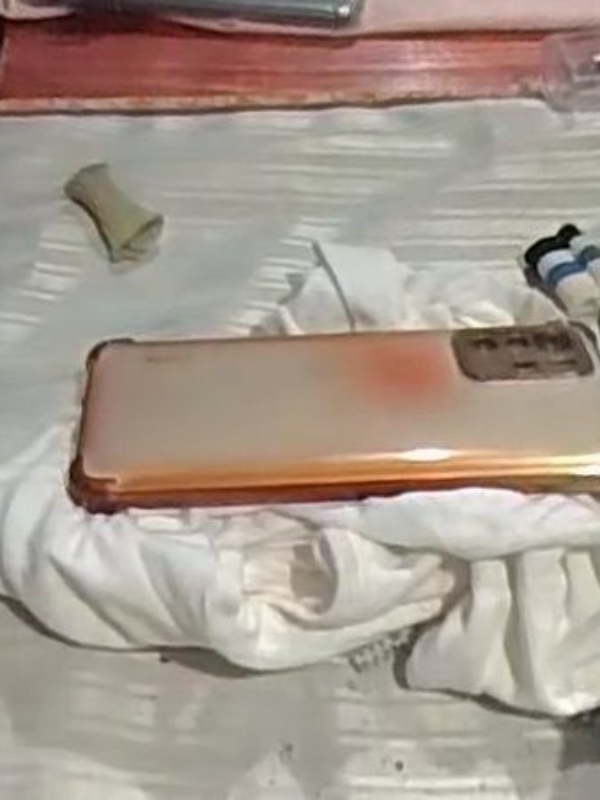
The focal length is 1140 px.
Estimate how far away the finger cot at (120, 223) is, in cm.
43.5
